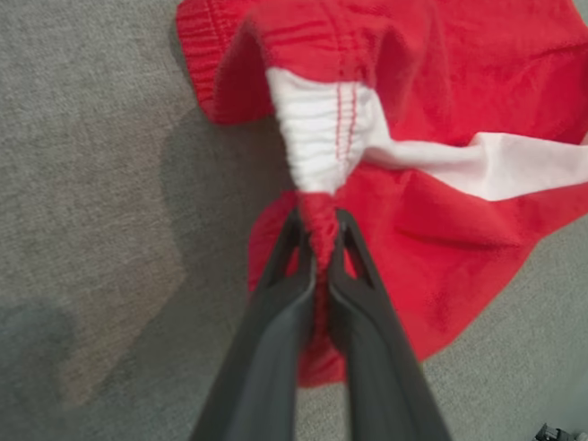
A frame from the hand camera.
Q: The spot at pixel (15, 130) vs the spot at pixel (191, 13), which is nearer the lens?
A: the spot at pixel (15, 130)
Q: Along the viewing direction, how far away is the spot at pixel (64, 188)? No need to be exact.
A: 12 centimeters
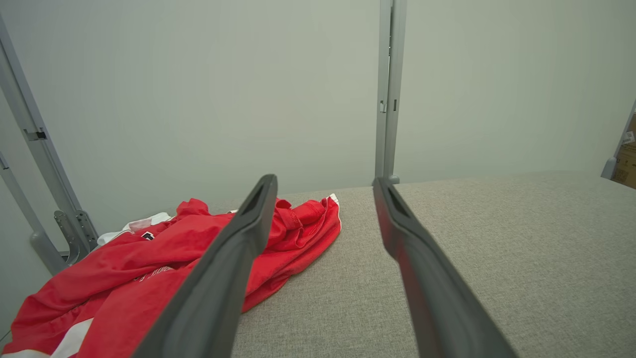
Q: Along the viewing direction, how far away is the spot at pixel (115, 262)? No need to be exact.
A: 23 centimeters
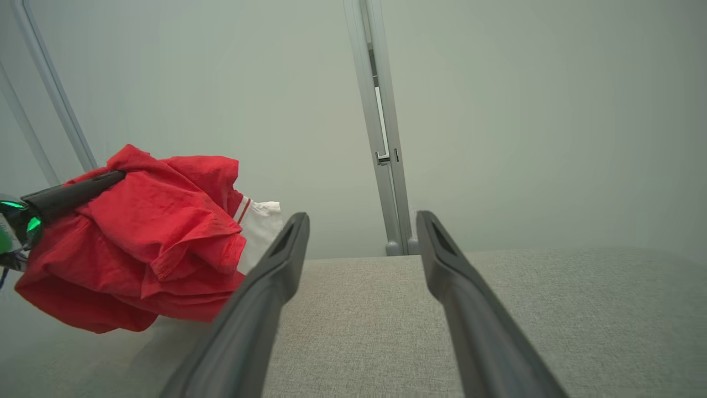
Q: Along the viewing direction, how far away is the spot at pixel (647, 162)? No need to be exact.
A: 47 centimeters
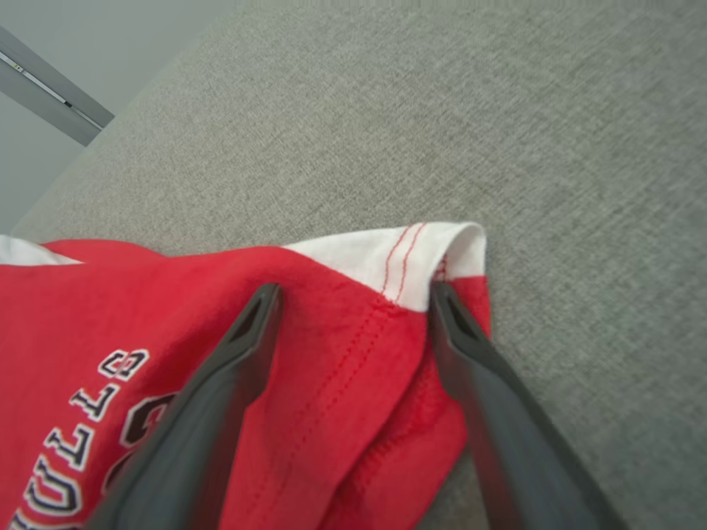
Q: Along the viewing direction, how far away is the spot at pixel (79, 288)? No need to be exact.
A: 14 centimeters
